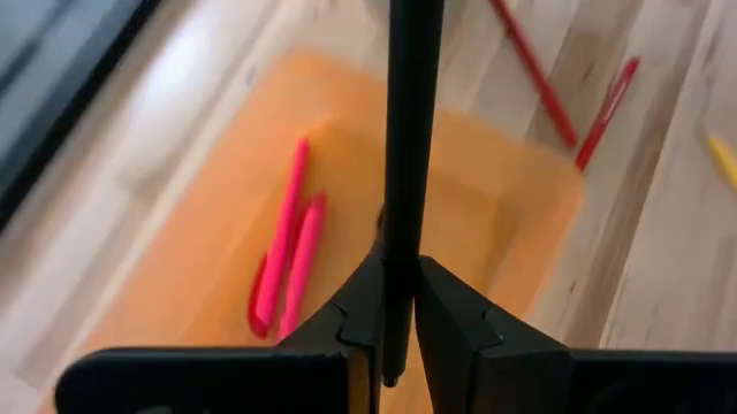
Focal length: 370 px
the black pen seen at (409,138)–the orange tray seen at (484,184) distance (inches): 7
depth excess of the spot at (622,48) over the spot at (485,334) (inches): 8
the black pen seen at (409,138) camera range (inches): 3
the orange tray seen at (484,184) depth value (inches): 10
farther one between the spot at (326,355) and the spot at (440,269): spot at (440,269)
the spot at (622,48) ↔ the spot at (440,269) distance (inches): 11
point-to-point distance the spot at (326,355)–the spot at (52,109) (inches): 15
